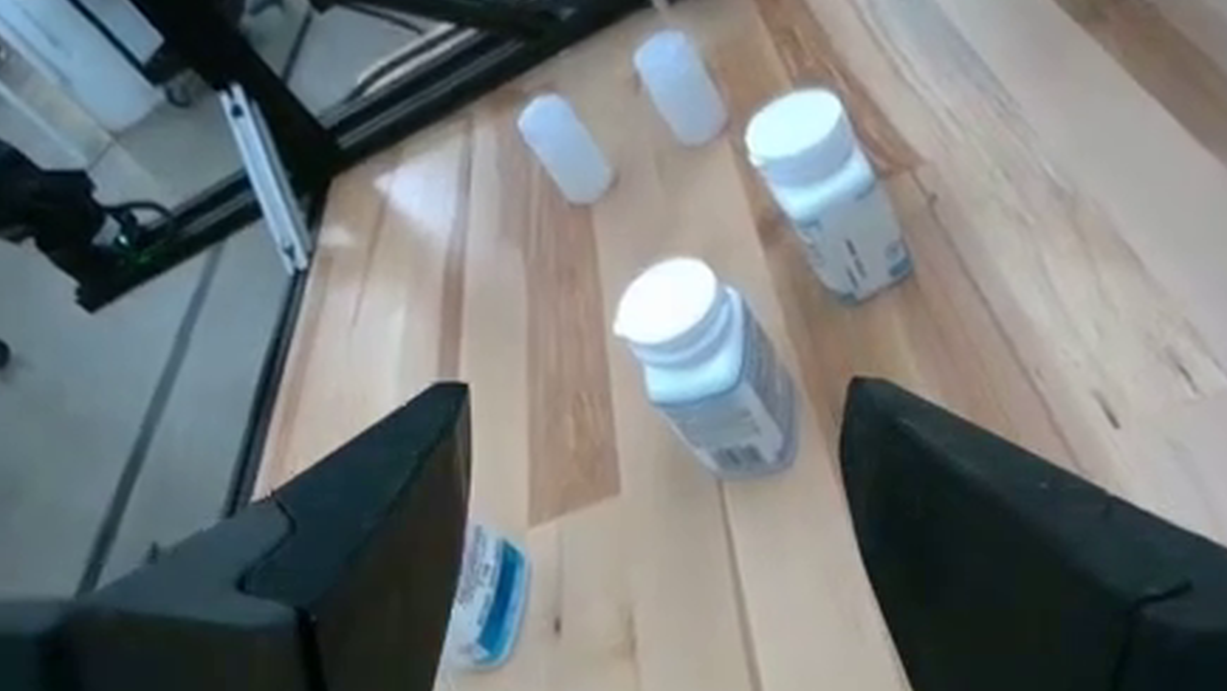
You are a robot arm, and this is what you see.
In a top-to-bottom list of what's in the photo, would the small white-capped bottle @ 717,376 be placed ahead of the tiny bottle @ 672,74?
(A) yes (B) no
-> B
First claim: the tiny bottle @ 672,74 is closer to the camera than the small white-capped bottle @ 717,376. Second claim: the small white-capped bottle @ 717,376 is closer to the camera than the tiny bottle @ 672,74. Which should be rejected, the first claim or the second claim?
(A) the second claim (B) the first claim
-> B
Switching sharp focus from the tiny bottle @ 672,74 to the small white-capped bottle @ 717,376, should the focus distance move nearer or farther?
(A) nearer (B) farther
-> A
Measuring in pixels up from the bottom edge of the photo, is the small white-capped bottle @ 717,376 at a greater height than the tiny bottle @ 672,74?
(A) yes (B) no
-> B
